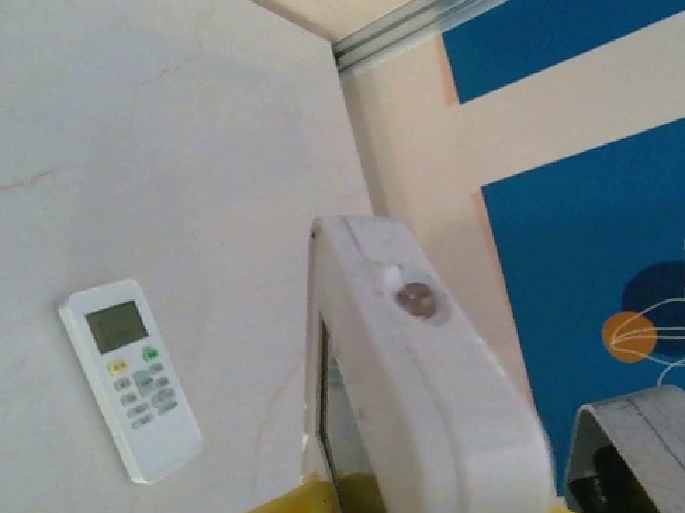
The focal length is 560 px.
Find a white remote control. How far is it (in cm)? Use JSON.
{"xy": [110, 323], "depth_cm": 35.2}
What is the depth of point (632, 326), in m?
0.658
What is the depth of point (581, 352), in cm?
68.8
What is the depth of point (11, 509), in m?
0.295
